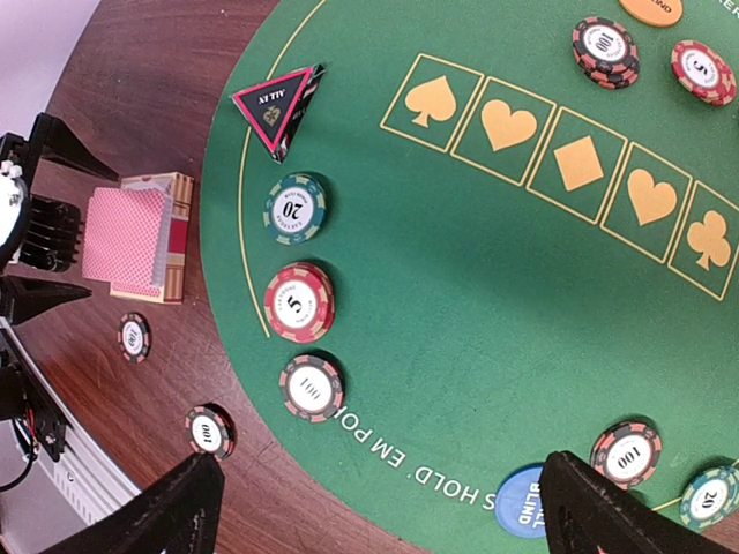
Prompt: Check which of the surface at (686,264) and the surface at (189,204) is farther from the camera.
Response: the surface at (189,204)

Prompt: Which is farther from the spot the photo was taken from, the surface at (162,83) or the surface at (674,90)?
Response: the surface at (162,83)

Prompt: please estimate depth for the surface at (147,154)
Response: 276 mm

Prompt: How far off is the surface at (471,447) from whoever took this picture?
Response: 196 mm

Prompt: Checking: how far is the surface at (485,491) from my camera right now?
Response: 192 mm

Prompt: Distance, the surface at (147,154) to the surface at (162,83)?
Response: 67 mm

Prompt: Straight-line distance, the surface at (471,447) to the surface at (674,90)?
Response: 243 mm

